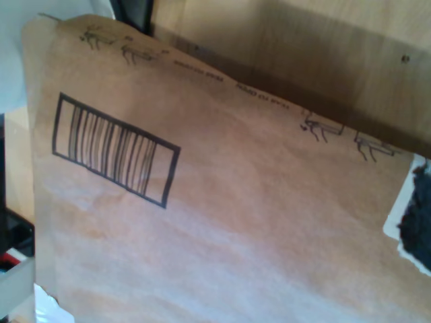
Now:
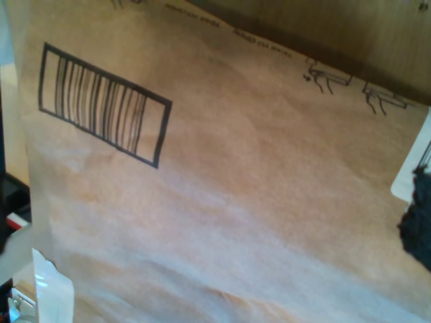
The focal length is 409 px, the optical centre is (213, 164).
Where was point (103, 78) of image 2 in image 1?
[116, 126]
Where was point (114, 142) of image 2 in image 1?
[124, 184]
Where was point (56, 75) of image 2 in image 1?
[70, 123]
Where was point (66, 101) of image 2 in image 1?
[79, 146]
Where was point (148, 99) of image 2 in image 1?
[158, 146]
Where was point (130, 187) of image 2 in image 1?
[138, 225]
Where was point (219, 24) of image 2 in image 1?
[223, 79]
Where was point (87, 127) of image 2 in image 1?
[99, 170]
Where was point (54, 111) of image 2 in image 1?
[67, 155]
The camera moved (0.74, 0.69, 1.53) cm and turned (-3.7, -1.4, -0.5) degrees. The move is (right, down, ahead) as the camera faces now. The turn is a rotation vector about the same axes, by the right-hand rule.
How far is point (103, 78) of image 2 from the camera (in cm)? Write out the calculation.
In image 1: (116, 126)
Lens distortion: small
Without the rotation = (116, 126) rotated by (3.7, 1.4, 0.5) degrees = (126, 99)
Shift in x = 126 − 103 = 23 px
Pixels from centre = 126 − 213 = -87 px
Depth = (focal length × move right − pixels from centre × move ahead) / shift = (409 × 0.74 − (-87) × 1.53) / 23 = (302.66 − (-133.11)) / 23 = 435.77 / 23 = 18.9 cm
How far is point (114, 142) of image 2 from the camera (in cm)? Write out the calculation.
In image 1: (124, 184)
Lens distortion: small
Without the rotation = (124, 184) rotated by (3.7, 1.4, 0.5) degrees = (134, 157)
Shift in x = 134 − 114 = 20 px
Pixels from centre = 134 − 213 = -79 px
Depth = (focal length × move right − pixels from centre × move ahead) / shift = (409 × 0.74 − (-79) × 1.53) / 20 = (302.66 − (-120.87)) / 20 = 423.53 / 20 = 21.2 cm
